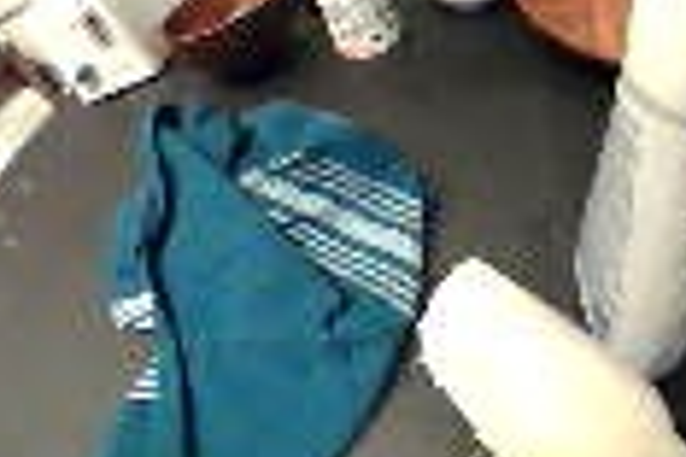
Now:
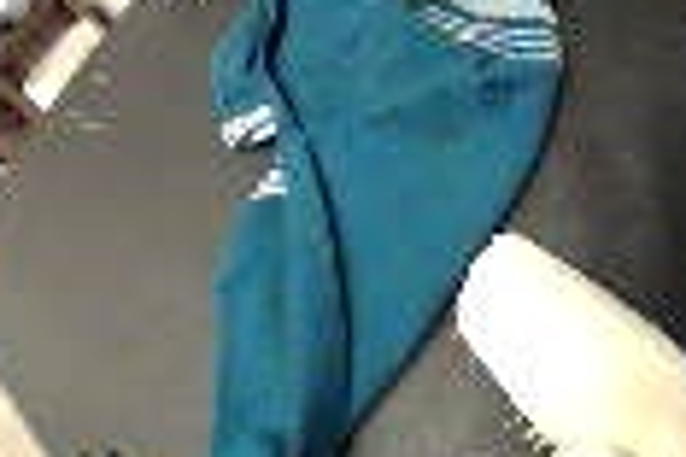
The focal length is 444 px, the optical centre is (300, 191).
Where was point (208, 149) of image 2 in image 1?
[105, 313]
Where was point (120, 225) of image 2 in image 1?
[24, 372]
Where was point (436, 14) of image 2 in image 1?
[312, 236]
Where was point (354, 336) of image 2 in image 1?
out of view
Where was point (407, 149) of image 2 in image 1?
[261, 378]
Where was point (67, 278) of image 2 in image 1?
out of view
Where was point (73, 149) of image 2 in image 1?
out of view
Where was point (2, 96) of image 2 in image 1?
out of view
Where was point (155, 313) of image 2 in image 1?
out of view
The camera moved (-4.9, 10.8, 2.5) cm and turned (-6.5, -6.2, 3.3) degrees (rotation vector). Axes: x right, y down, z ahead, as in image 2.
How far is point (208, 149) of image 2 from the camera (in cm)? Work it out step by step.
Match in image 1: (105, 313)
Lens distortion: too large to triangulate
Depth ≈ 36.2 cm
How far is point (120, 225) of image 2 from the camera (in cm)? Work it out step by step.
Match in image 1: (24, 372)
Lens distortion: too large to triangulate
Depth ≈ 36.7 cm
